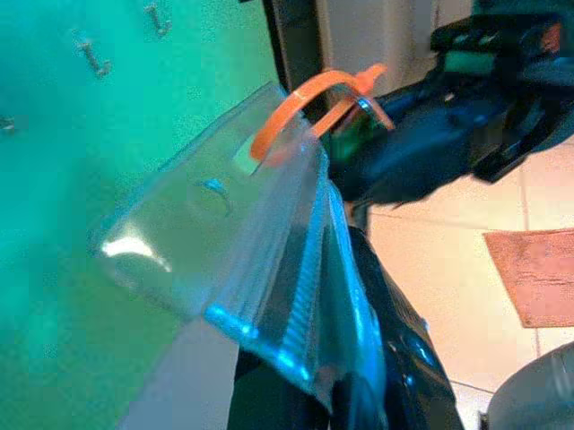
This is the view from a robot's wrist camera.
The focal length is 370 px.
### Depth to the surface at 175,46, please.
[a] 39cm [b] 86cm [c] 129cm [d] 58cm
[a] 39cm

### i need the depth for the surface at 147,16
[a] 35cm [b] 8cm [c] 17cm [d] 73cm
[a] 35cm

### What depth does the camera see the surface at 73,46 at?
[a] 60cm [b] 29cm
[b] 29cm

